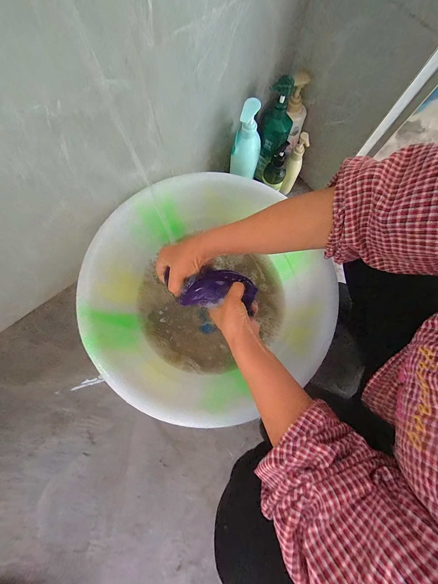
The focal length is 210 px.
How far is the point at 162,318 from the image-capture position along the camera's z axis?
0.583 meters

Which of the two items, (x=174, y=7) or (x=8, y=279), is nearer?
(x=174, y=7)

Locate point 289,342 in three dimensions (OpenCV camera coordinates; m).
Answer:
(0.166, 0.119, 0.508)

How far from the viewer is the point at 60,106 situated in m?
0.292

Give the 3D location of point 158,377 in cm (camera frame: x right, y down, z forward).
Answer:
(-13.3, 19.0, 47.2)

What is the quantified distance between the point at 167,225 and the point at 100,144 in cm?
23.8

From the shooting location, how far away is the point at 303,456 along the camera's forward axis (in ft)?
0.681

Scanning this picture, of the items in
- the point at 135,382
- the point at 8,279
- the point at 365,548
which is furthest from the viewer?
the point at 8,279

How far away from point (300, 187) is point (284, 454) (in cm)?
72.3

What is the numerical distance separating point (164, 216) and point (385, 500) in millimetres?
599

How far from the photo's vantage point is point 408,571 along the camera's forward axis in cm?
13.5

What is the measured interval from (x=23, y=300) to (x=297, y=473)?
26.39 inches

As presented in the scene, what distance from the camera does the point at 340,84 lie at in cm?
45.2

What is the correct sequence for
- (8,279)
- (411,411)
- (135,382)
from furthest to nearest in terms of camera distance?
1. (8,279)
2. (135,382)
3. (411,411)

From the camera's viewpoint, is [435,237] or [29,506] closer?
[435,237]

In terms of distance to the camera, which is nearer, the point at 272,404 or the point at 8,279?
the point at 272,404

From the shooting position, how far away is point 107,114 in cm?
33.6

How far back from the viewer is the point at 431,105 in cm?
75.7

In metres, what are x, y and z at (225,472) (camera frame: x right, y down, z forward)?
(0.017, 0.443, 0.526)

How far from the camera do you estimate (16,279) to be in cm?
48.8

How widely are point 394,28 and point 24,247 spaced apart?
29.44 inches

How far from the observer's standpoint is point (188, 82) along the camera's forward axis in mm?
381

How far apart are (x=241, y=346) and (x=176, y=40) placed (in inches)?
18.02
